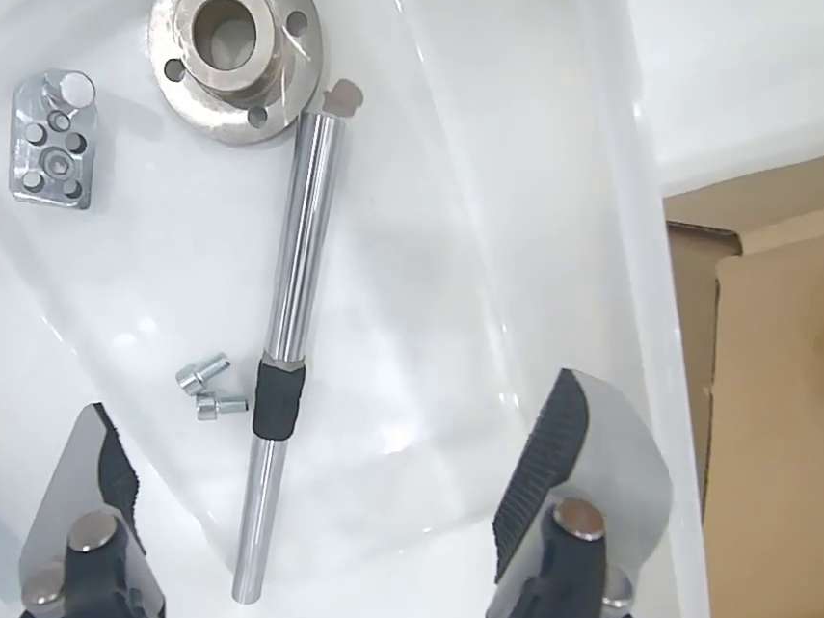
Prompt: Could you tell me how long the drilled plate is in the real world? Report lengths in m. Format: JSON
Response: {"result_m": 0.046}

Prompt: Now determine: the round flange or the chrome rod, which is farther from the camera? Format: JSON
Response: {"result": "chrome rod"}

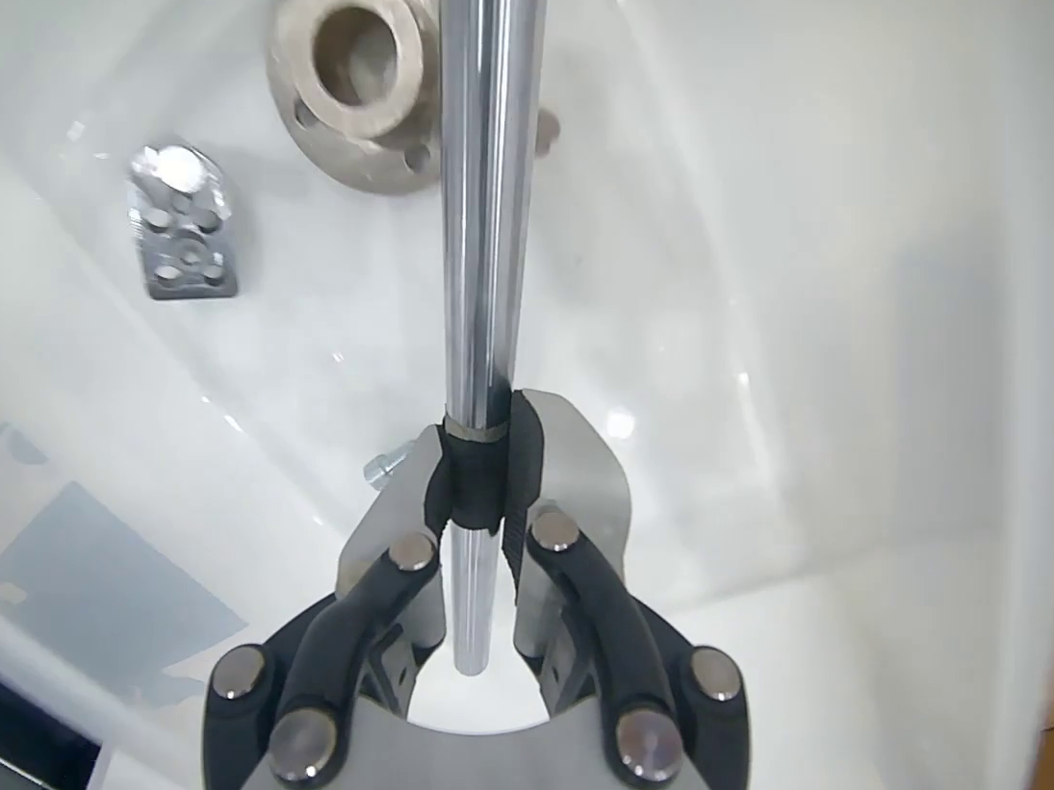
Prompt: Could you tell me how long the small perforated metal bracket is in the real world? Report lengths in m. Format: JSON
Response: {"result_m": 0.044}

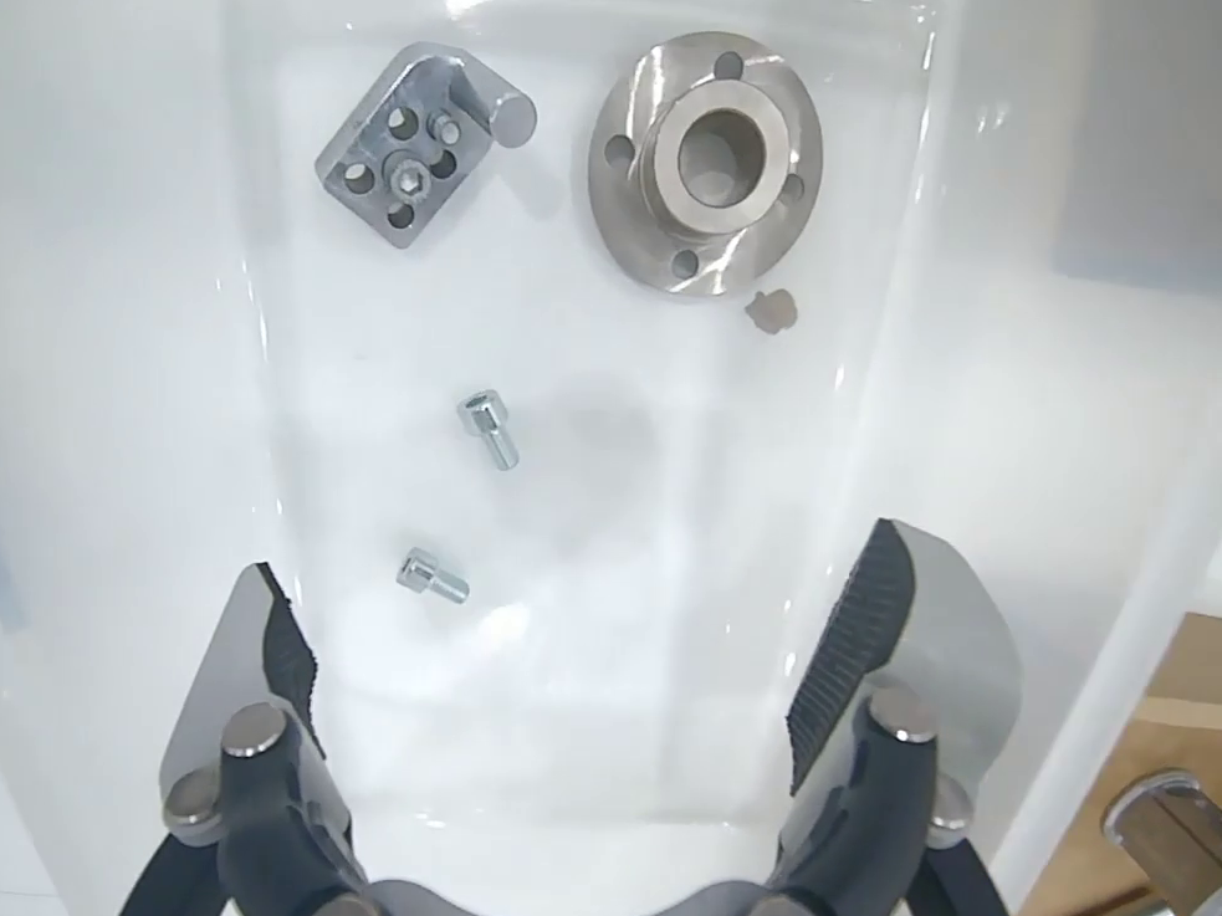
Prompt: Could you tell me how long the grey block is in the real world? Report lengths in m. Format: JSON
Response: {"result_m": 0.046}

